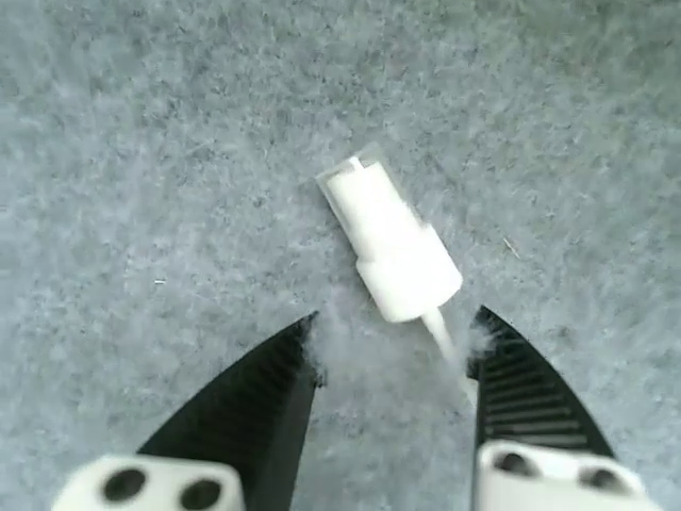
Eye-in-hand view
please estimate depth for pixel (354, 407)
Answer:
14.2 cm
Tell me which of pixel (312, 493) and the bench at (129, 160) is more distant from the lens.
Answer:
Pixel (312, 493)
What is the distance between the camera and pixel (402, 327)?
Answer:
13.6 cm
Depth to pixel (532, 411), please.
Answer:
8.8 cm
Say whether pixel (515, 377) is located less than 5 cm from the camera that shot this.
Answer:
No
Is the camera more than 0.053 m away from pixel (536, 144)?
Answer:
Yes
